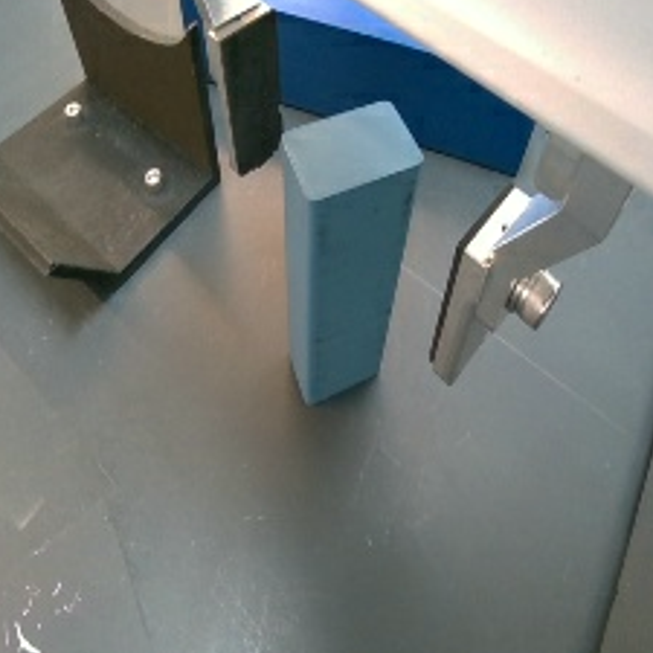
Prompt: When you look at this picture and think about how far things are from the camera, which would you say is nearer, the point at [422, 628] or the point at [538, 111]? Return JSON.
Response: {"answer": "point at [538, 111]"}

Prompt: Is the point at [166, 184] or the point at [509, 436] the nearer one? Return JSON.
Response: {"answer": "point at [509, 436]"}

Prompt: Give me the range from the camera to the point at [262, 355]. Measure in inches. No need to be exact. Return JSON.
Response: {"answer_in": 9}

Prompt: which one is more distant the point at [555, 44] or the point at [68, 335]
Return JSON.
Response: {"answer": "point at [68, 335]"}

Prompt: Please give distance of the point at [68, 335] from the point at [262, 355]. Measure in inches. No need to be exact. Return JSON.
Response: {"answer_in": 4}

